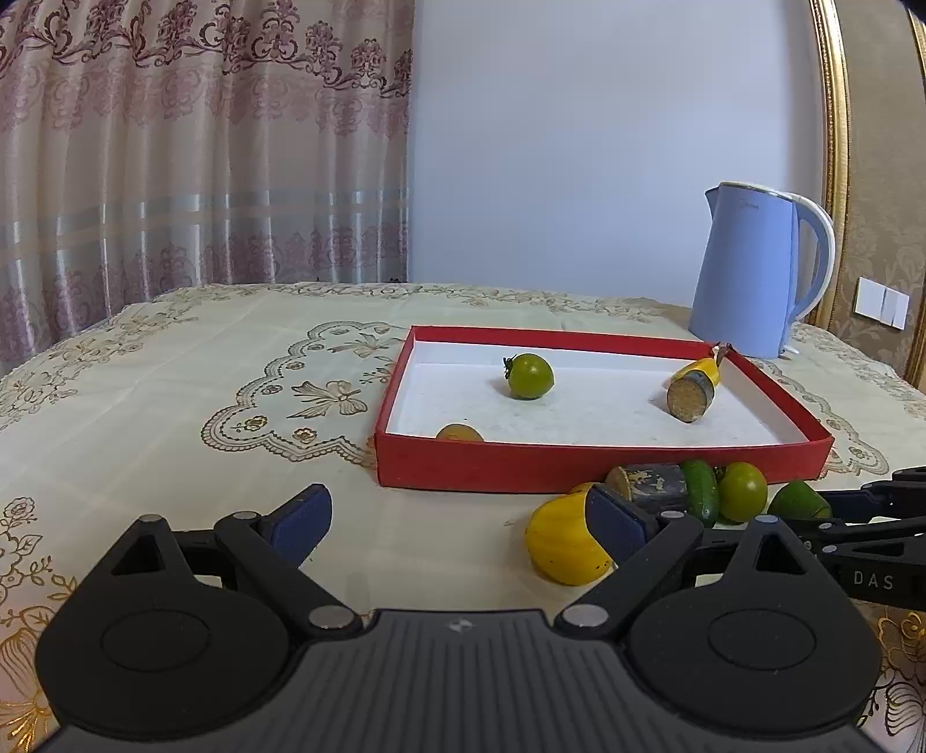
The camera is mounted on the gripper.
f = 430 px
Would you say the green tomato @ x=528, y=375 is closer to the viewer than the yellow fruit @ x=564, y=550, or farther from the viewer?

farther

As the image shows it, is the red tray @ x=410, y=461 left or right of the yellow fruit @ x=564, y=550?

left

I'm curious, is the green tomato @ x=528, y=375 wider than 2.4 cm? Write 1 for yes and 0 for no.

1

The spot occupied by the red tray @ x=410, y=461 is where the green tomato @ x=528, y=375 needs to end up; what move in the camera's left/right, up/down and forward/back directions gets it there? In centimetres, please.

left 7.7 / down 4.7 / back 9.6

